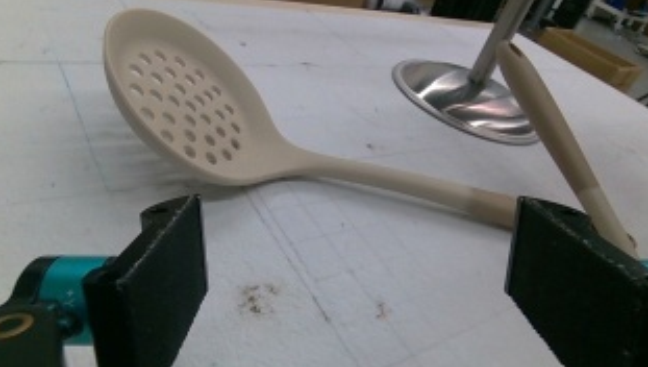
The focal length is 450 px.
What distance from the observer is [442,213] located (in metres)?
0.272

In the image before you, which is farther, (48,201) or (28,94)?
(28,94)

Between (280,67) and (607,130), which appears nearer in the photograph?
(280,67)

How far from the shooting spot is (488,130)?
38.0cm

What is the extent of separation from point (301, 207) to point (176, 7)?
10.45 inches

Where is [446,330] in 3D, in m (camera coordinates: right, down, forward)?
(0.055, 0.066, 0.202)

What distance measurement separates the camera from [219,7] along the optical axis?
43.7cm

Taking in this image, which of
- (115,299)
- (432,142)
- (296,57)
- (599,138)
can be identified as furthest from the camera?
(599,138)

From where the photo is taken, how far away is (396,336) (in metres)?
0.191

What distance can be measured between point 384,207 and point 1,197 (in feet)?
0.612

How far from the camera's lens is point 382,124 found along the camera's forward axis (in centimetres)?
34.3

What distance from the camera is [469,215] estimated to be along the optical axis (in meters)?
0.279

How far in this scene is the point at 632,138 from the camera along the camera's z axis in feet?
1.594

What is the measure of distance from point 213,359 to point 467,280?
136 millimetres

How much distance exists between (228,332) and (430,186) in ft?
0.481

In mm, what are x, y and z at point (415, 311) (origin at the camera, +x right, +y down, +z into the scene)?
(42, 59, 205)

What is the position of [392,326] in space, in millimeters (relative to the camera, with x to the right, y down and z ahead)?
(30, 62, 194)

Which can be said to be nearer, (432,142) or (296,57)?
(432,142)

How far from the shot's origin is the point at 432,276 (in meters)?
0.227

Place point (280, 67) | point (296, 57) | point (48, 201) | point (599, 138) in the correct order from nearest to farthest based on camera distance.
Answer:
1. point (48, 201)
2. point (280, 67)
3. point (296, 57)
4. point (599, 138)

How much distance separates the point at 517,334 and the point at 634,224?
18.9cm

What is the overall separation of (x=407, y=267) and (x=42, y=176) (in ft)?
0.584

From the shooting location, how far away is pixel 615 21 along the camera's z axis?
13.305ft
